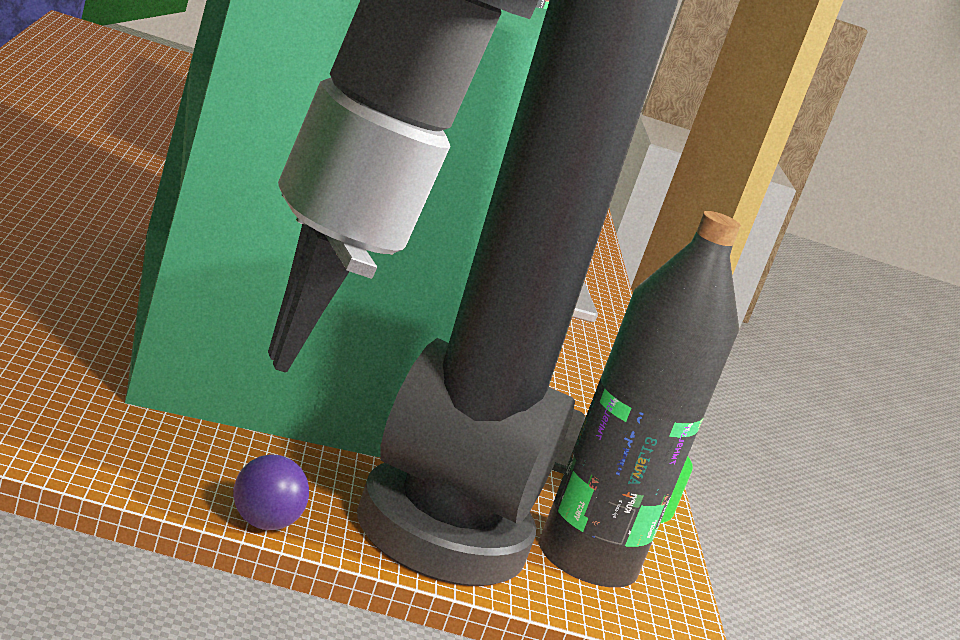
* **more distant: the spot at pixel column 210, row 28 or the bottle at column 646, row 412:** the spot at pixel column 210, row 28
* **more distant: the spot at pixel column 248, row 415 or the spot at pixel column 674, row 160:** the spot at pixel column 674, row 160
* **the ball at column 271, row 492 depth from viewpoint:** 1.16 m
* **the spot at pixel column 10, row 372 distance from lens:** 1.30 m
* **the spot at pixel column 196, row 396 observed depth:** 1.32 m
